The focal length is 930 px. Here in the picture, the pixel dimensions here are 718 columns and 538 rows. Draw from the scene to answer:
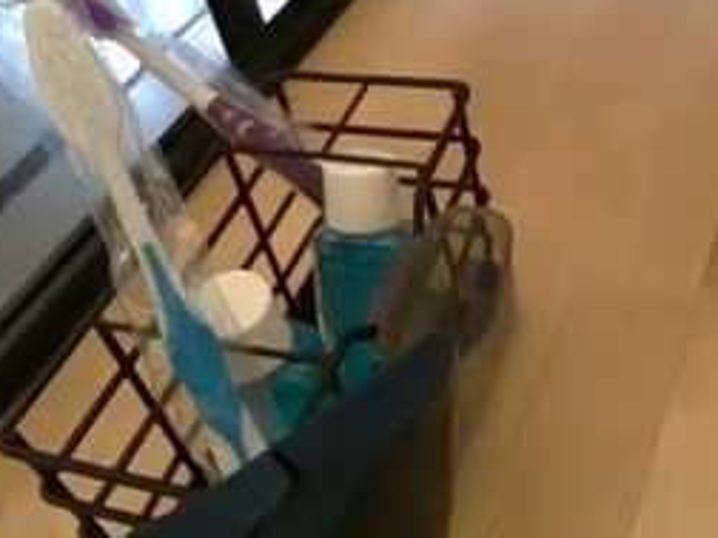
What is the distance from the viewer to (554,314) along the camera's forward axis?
0.35 meters

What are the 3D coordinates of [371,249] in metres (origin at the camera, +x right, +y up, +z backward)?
(0.005, 0.006, -0.281)

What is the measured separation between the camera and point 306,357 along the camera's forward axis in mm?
242

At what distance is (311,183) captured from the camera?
0.972ft

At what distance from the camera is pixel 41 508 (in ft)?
1.13

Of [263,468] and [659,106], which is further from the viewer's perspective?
[659,106]

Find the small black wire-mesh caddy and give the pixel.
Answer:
(257, 357)

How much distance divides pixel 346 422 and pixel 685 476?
9.36 inches

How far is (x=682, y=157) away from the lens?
388 millimetres

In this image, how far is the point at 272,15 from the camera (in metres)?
0.52

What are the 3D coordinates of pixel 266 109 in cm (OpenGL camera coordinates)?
(-2.8, 5.0, -29.4)

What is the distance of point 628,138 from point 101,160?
0.27 meters

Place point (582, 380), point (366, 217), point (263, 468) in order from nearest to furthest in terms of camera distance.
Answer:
1. point (263, 468)
2. point (366, 217)
3. point (582, 380)

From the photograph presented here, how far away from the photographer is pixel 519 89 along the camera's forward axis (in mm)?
450

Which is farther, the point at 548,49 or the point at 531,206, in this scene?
the point at 548,49

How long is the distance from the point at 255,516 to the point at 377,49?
457 mm

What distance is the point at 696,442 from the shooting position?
11.61 inches

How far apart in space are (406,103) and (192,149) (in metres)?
0.10
